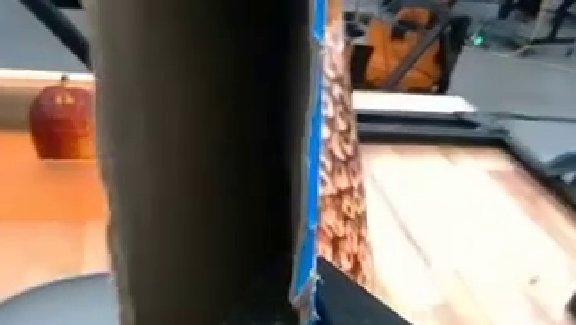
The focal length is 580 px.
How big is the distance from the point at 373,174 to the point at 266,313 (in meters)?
0.650

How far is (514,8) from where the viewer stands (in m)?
4.635

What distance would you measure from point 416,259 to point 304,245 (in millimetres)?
512

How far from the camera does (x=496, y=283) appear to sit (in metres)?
0.571

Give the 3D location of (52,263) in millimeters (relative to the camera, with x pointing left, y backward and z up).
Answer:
(200, -476, -86)

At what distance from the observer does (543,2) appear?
4440mm

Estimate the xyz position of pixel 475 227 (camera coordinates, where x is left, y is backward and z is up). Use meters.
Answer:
(-0.206, -0.655, -0.073)

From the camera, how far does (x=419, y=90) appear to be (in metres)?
3.150

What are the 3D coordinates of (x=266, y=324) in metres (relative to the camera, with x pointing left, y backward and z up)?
(0.003, -0.076, -0.021)

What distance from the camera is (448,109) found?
0.922 meters

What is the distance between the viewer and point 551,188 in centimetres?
76.0

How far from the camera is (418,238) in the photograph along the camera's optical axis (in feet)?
2.017

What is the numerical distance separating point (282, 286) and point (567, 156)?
788 mm

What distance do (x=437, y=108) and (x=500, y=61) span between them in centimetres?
351.2

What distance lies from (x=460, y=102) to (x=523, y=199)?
0.281m

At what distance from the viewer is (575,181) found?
31.16 inches

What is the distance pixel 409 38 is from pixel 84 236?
2.751 meters

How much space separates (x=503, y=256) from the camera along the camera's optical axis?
2.017 feet
